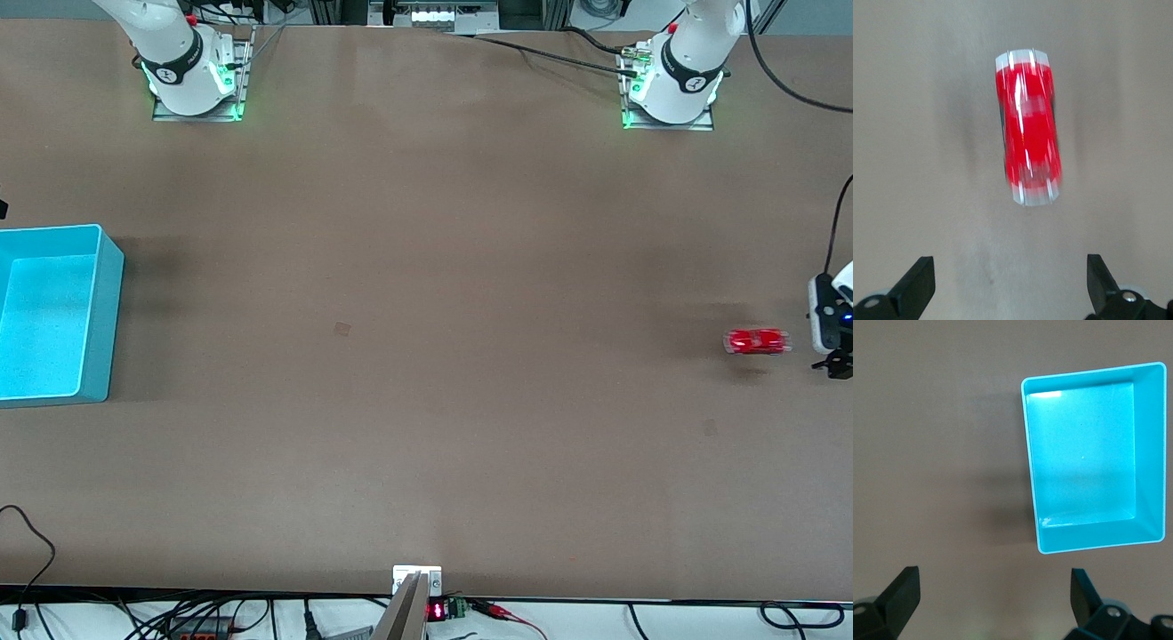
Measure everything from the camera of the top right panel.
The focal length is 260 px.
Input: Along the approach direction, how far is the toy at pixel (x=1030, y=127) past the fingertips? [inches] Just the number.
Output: 0.7
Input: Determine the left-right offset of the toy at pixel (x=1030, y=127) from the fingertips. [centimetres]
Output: right 1.1
